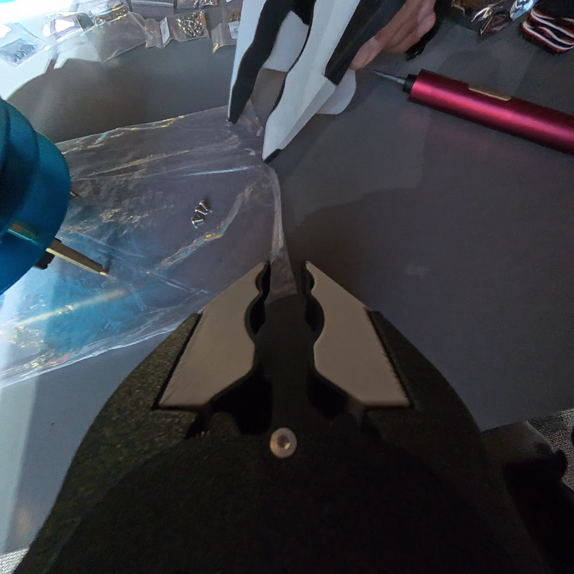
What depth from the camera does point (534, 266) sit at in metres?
0.153

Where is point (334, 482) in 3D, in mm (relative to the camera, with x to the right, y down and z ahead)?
(9, 37, 46)

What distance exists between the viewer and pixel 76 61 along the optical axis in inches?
8.66

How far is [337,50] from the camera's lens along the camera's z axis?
0.122 meters

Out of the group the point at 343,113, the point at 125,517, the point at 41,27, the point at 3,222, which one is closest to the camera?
the point at 125,517

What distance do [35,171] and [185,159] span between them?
0.320 ft

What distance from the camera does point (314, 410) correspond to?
131mm

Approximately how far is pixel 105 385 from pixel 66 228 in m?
0.113

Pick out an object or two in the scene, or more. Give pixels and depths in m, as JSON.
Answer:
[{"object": "bench", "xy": [419, 248], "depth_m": 0.159}, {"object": "screwdriver", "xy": [491, 108], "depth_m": 0.178}, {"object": "plastic bag", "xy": [149, 198], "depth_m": 0.173}]

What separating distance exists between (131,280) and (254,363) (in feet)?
0.405

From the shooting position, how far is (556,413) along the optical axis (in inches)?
5.07

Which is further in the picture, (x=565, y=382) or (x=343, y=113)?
(x=343, y=113)

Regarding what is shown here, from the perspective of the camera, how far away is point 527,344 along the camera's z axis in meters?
0.139

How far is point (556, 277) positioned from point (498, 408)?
3.66 inches

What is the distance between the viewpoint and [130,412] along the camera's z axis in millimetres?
61

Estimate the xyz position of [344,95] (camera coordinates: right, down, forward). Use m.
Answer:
(0.040, -0.133, 0.168)

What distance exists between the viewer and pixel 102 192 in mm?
175

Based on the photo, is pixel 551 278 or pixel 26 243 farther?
pixel 551 278
